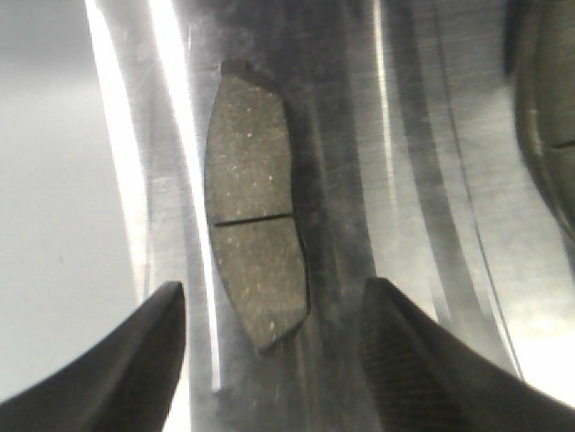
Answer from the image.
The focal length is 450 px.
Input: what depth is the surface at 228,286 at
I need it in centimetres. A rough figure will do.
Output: It's 17 cm away.
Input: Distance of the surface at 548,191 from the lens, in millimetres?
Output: 176 mm, roughly.
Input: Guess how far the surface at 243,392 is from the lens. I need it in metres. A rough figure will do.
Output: Looks like 0.19 m.
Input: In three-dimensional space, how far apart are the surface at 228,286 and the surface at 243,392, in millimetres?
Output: ~47 mm
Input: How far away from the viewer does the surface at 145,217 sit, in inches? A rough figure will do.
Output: Close to 7 in.
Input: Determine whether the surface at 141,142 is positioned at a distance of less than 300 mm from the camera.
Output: yes
